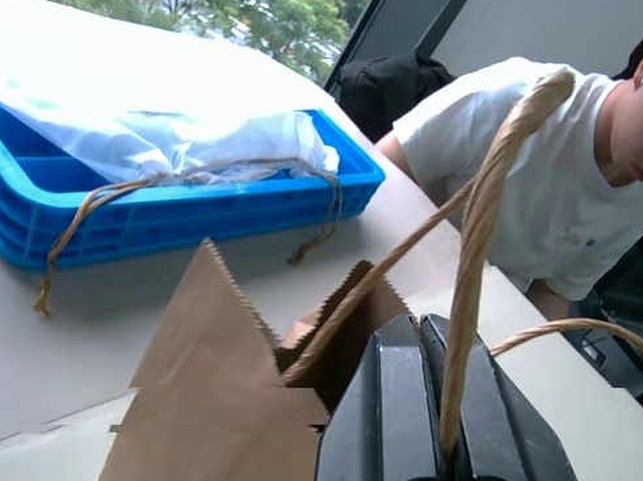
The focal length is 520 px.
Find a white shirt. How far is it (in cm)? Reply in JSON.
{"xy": [567, 226], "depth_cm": 88.3}
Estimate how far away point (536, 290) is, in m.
1.02
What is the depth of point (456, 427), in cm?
6.5
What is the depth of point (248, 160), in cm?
41.3
